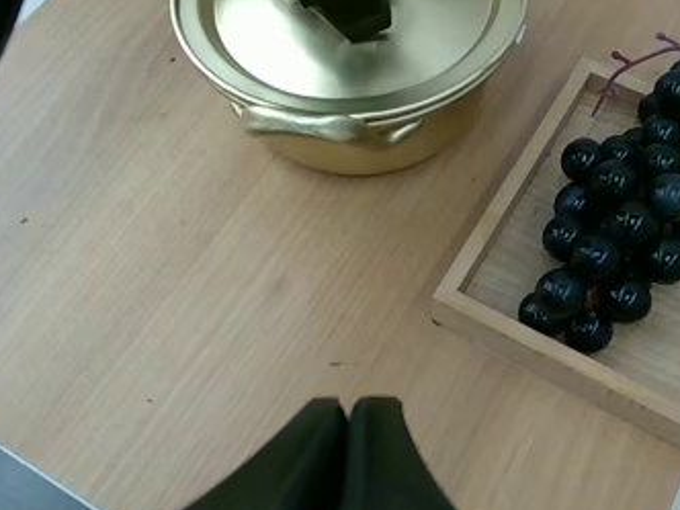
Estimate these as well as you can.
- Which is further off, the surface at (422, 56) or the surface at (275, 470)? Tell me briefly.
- Probably the surface at (422, 56).
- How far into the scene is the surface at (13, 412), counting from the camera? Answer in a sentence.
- It's roughly 37.5 centimeters from the lens.
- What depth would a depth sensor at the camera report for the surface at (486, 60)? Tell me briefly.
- Approximately 34.4 centimeters.
